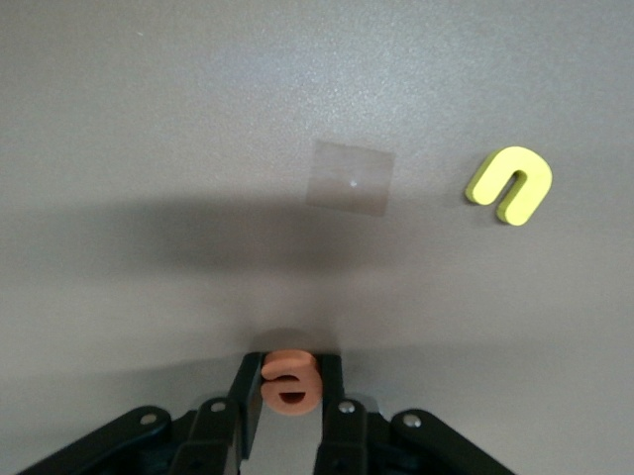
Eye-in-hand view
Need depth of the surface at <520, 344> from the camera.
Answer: It's roughly 15.5 cm from the lens.
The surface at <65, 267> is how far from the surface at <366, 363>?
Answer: My estimate is 12.6 cm.
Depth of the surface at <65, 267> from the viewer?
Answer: I'd estimate 15.0 cm.
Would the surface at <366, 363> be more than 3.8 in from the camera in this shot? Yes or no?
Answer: yes
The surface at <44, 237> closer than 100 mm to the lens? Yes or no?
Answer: no
